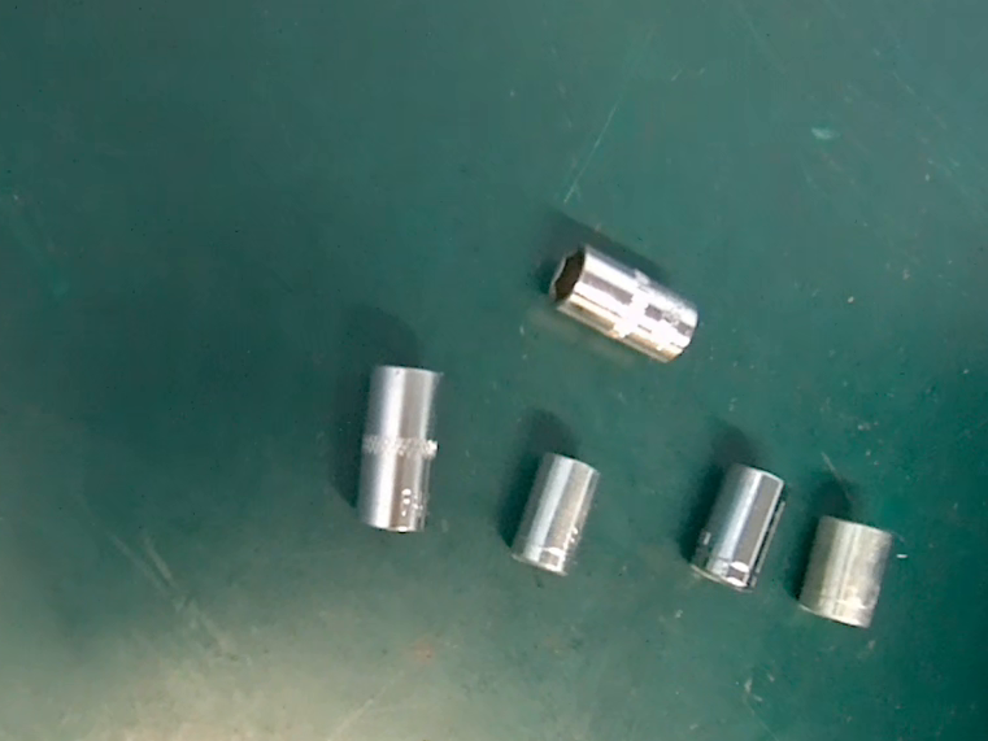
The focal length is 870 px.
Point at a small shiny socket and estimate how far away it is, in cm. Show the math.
Pixel: (568, 482)
Endpoints: (538, 567), (573, 460)
Apparent size = sqrt((573 - 538)**2 + (567 - 460)**2) = 113 px
True size ~ 1.9 cm
Depth = focal length * true size / apparent size = 870 * 1.9 / 113 = 14.6 cm
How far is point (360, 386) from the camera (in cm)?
14.9
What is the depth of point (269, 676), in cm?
14.9
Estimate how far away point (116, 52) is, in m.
0.13
